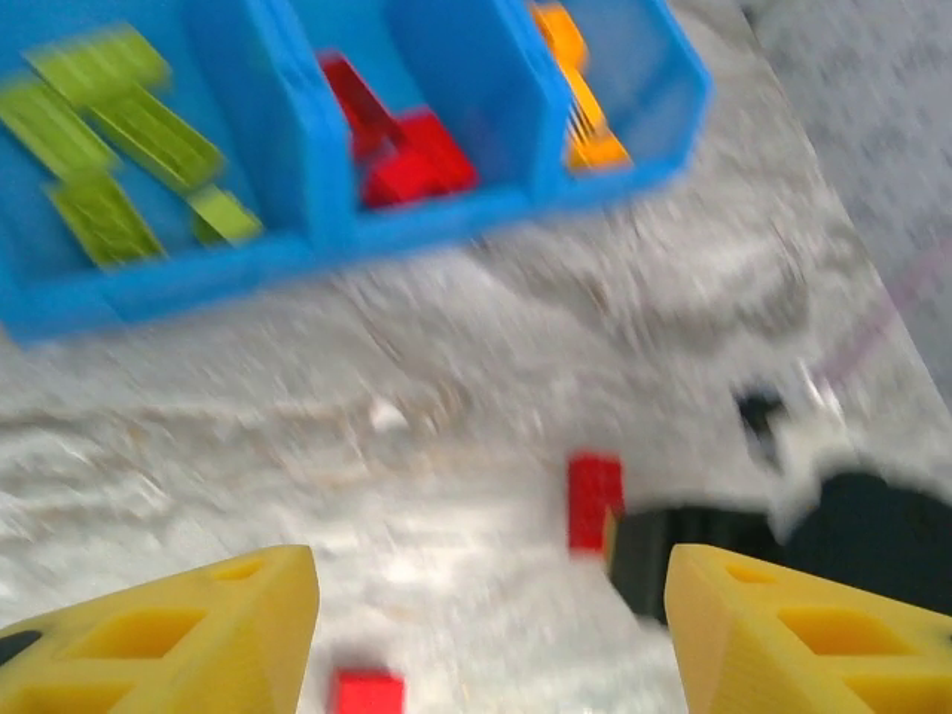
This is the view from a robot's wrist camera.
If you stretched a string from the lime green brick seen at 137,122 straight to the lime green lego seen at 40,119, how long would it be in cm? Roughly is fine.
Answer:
About 5 centimetres.
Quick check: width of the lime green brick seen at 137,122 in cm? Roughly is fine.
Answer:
About 4 centimetres.
